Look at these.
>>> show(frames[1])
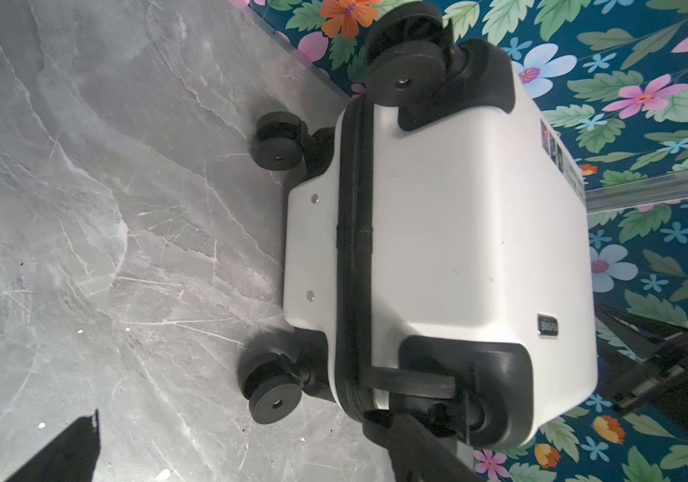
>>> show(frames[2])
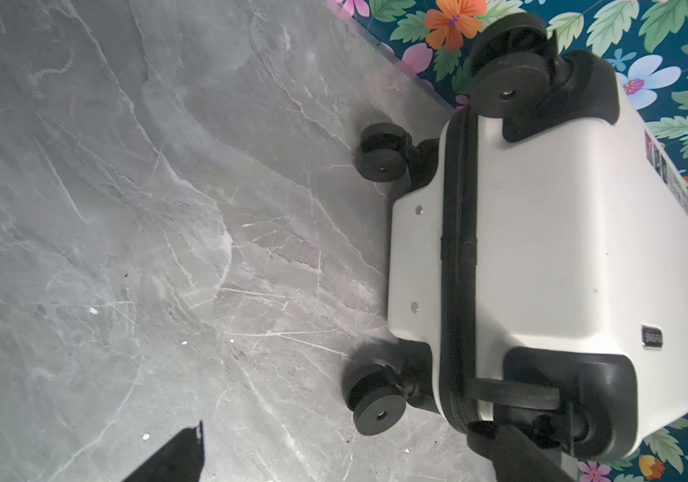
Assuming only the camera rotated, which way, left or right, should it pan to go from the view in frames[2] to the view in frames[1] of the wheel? right
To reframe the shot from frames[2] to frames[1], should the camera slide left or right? right
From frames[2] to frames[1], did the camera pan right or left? right
